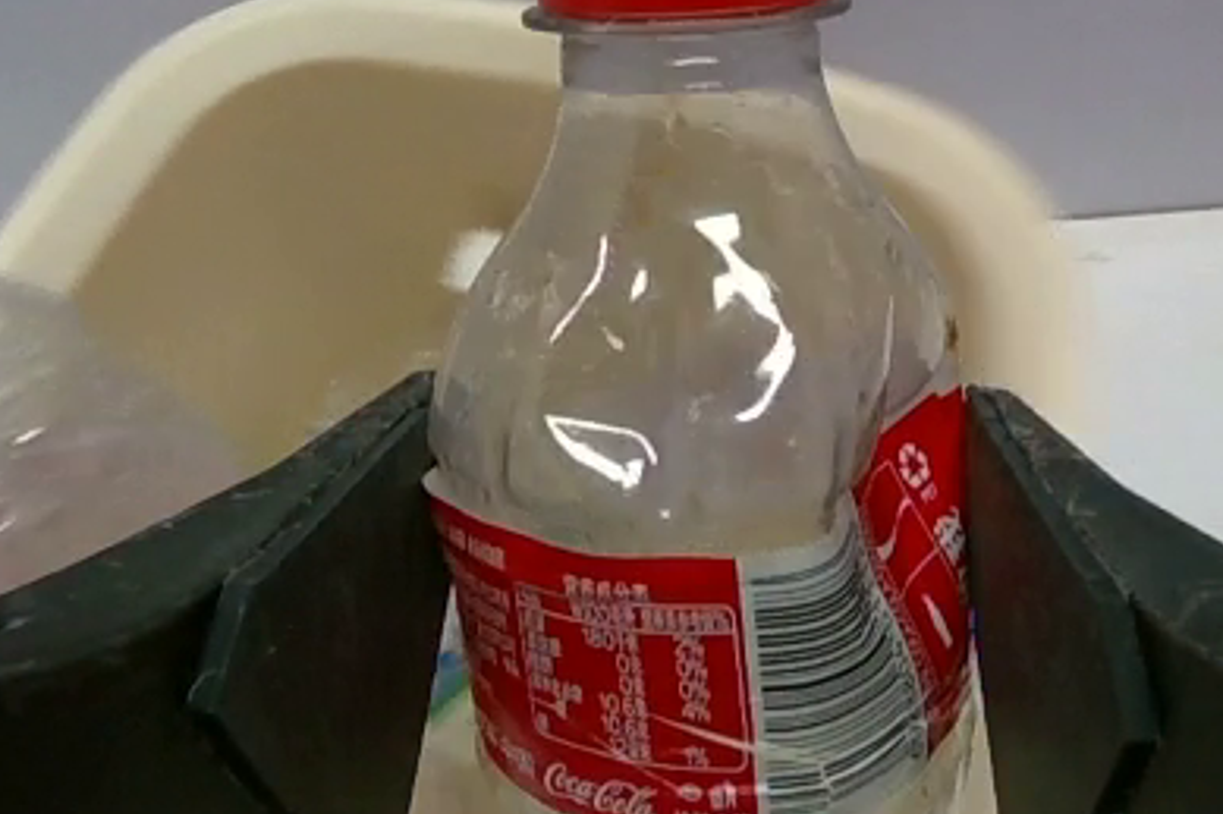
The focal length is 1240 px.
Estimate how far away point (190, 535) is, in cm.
8.9
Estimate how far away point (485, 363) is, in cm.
11.5
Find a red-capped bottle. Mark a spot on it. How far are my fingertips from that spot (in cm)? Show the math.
Where the fingertips would meet: at (714, 409), depth ≈ 14.9 cm
Red-capped bottle: at (702, 400), depth ≈ 10.7 cm
Ahead = object depth - fingertip depth = 10.7 - 14.9 = -4.2 cm
Right of the fingertips ≈ 0.0 cm
Down from the fingertips ≈ -0.5 cm
Straight-line distance = √(ahead² + right² + down²) = √((-4.2)² + 0.0² + (-0.5)²) = 4.2 cm
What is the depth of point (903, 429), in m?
0.11
